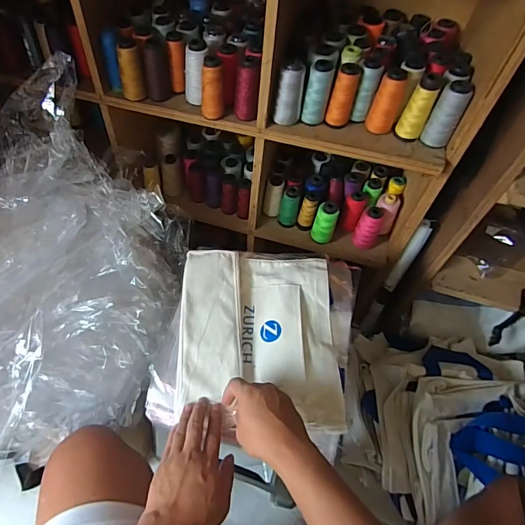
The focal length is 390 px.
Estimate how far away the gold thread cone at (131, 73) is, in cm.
75.6
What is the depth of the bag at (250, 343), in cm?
63.9
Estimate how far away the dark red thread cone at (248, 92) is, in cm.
70.7
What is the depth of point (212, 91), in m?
0.700
